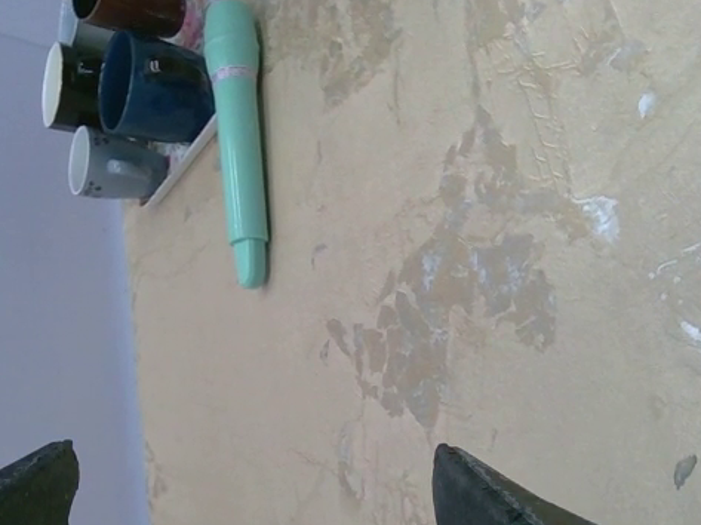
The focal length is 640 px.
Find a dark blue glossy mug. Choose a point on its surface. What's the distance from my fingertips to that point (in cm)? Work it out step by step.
Where the fingertips would meet: at (253, 461), depth ≈ 14.8 cm
Dark blue glossy mug: at (154, 76), depth ≈ 53.2 cm
Ahead = object depth − fingertip depth = 53.2 − 14.8 = 38.4 cm
Right of the fingertips ≈ -10.4 cm
Down from the fingertips ≈ -25.9 cm
Total distance = √(ahead² + right² + down²) = √(38.4² + (-10.4)² + (-25.9)²) = 47.5 cm
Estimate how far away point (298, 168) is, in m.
0.474
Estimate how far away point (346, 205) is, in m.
0.425
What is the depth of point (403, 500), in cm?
37.1
